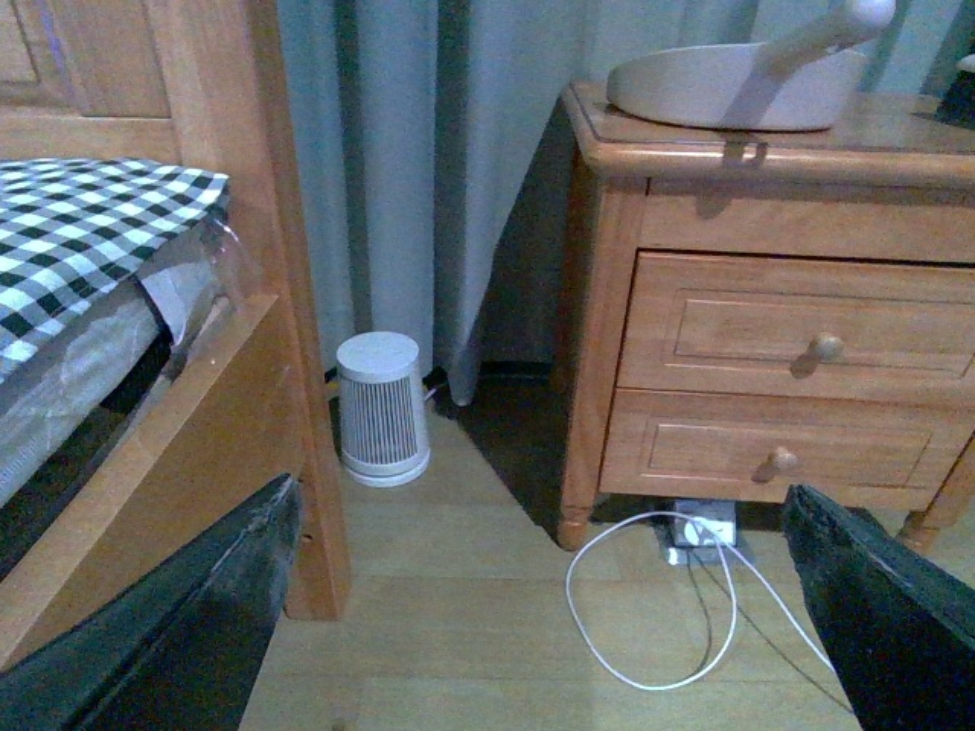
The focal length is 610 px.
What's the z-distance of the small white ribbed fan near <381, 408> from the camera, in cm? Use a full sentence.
Measured from the camera, the small white ribbed fan near <381, 408> is 81.2 centimeters away.
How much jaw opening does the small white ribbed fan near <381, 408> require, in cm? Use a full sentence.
From the image, the width of the small white ribbed fan near <381, 408> is estimated at 11.4 centimeters.
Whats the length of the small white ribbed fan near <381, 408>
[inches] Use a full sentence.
The real-world length of the small white ribbed fan near <381, 408> comes to approximately 8.6 inches.
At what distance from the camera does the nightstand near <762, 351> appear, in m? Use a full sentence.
Relative to the camera, the nightstand near <762, 351> sits at a depth of 0.590 meters.
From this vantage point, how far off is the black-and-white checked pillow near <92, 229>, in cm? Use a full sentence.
The black-and-white checked pillow near <92, 229> sits 31.7 centimeters from the camera.
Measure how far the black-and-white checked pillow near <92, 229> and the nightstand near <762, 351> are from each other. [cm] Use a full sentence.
In the real scene, the black-and-white checked pillow near <92, 229> and the nightstand near <762, 351> are separated by 55.2 centimeters, point to point.
